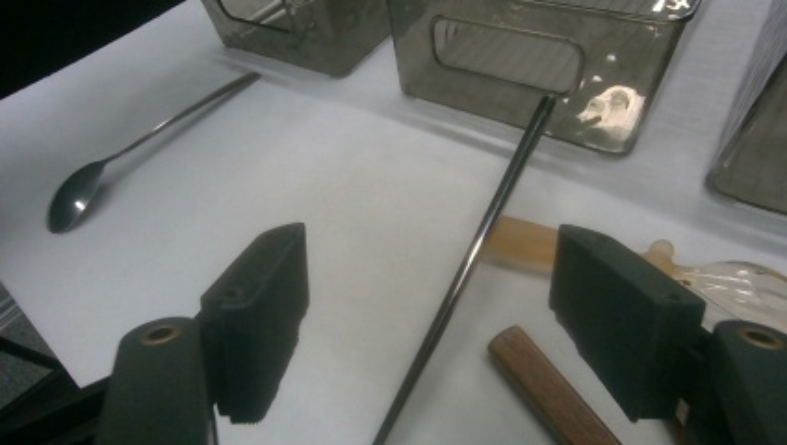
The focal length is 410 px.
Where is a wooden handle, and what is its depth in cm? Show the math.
Pixel: (531, 373)
Edge pixels: (535, 409), (566, 382)
Apparent span = sqrt((566 - 535)^2 + (409 - 382)^2) = 41 px
Actual span: about 1.5 cm
Distance = focal length * actual span / apparent span = 410 * 1.5 / 41 = 15.0 cm
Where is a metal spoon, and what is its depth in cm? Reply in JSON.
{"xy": [75, 193], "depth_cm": 25.3}
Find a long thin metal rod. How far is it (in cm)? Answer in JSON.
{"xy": [537, 125], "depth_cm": 20.8}
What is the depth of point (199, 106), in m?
0.31
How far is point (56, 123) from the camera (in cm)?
32.9
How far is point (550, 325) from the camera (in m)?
0.17
